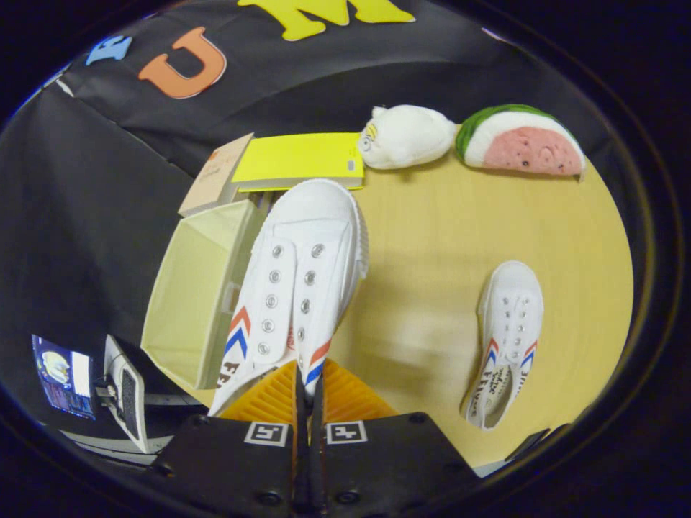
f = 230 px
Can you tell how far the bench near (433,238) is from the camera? 33.9 centimetres.
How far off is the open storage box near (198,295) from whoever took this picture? 36.9 centimetres.
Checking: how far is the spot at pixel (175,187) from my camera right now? 71.3 centimetres.
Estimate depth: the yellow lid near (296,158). 41.8 centimetres.
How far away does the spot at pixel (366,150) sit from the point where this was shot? 38.0 centimetres.
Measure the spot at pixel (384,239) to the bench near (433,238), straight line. 7.9 centimetres.
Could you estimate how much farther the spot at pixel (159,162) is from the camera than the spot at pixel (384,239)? 24.3 centimetres.
